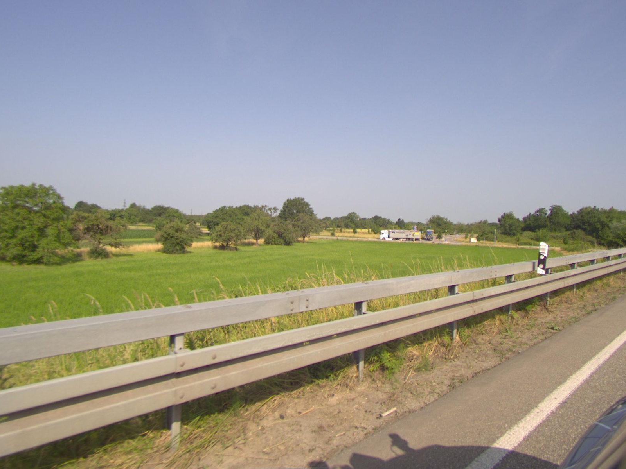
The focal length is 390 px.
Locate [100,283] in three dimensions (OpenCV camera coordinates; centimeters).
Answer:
(-1758, 393, 3128)

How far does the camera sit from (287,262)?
5597 centimetres

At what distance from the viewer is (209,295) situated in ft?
95.3

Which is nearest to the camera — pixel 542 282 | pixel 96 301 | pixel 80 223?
pixel 542 282

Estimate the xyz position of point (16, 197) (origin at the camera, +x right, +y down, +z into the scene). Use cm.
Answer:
(-3334, -398, 4197)

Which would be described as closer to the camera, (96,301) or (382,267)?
(96,301)

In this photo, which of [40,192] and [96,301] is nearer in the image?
[96,301]

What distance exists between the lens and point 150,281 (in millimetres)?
33482

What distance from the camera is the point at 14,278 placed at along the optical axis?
31684 mm

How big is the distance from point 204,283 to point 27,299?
521 inches

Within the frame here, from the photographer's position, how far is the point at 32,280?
1238 inches

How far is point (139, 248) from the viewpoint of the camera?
69828 millimetres

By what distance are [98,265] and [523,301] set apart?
45.4 m

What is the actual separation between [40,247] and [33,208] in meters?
4.71

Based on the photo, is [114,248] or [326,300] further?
[114,248]

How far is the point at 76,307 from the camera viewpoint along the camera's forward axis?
22.9 metres

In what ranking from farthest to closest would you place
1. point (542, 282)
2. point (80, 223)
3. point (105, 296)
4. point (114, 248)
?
point (114, 248) → point (80, 223) → point (105, 296) → point (542, 282)

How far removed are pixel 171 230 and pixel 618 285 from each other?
64.5 meters

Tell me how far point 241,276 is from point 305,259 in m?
22.6

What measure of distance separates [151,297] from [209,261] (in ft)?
86.3

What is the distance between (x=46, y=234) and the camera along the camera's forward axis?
149ft

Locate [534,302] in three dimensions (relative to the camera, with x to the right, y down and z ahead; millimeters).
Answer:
(4159, 1229, 7555)

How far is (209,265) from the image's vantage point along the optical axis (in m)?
48.0
